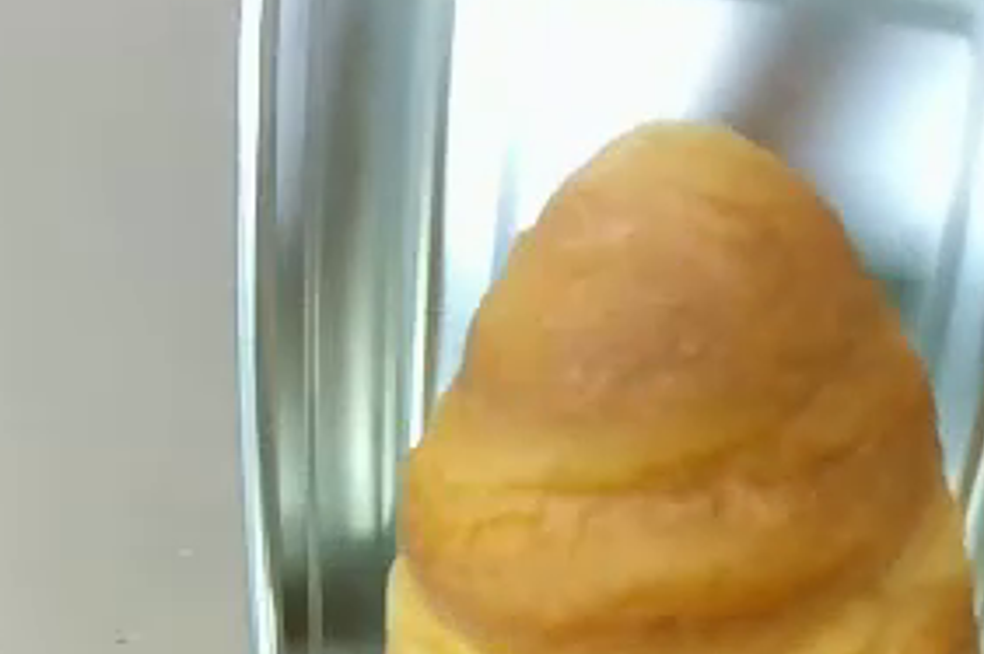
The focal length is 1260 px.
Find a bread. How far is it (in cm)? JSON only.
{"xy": [681, 638], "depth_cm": 9.5}
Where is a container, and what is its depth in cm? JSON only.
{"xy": [292, 257], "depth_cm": 17.1}
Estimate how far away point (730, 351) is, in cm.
9.1
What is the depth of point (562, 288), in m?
0.093
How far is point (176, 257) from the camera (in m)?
0.224
